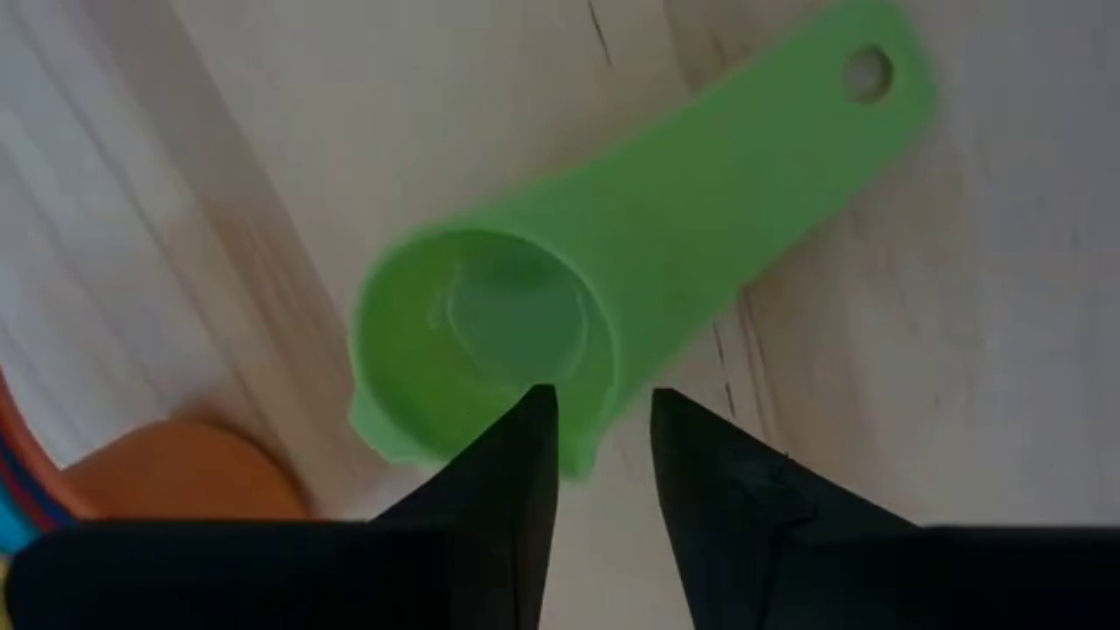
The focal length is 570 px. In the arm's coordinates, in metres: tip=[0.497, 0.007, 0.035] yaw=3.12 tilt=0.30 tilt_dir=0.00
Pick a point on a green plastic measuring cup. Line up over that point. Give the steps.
Green plastic measuring cup: at (557, 287)
Where the gripper would land: (618, 415)
Error right in the picture: about -0.021 m
Error up in the picture: about 0.017 m
Picture right, in the arm's axes = (cos(yaw), sin(yaw)) = (cos(3.12), sin(3.12)) = (-1.000, 0.022)
Picture up, in the arm's axes = (-sin(yaw), cos(yaw)) = (-0.022, -1.000)
Move = error right * picture right + error up * picture up = -0.021 * (-1.000, 0.022) + 0.017 * (-0.022, -1.000) = (0.021, -0.017) m
Target = tip + move = (0.497, 0.007) + (0.021, -0.017) = (0.518, -0.010) m
Distance to move = sqrt(0.021^2 + (-0.017)^2) = 0.027 m
Lined up already (within 0.02 m)? 0.027 >= 0.02, so no
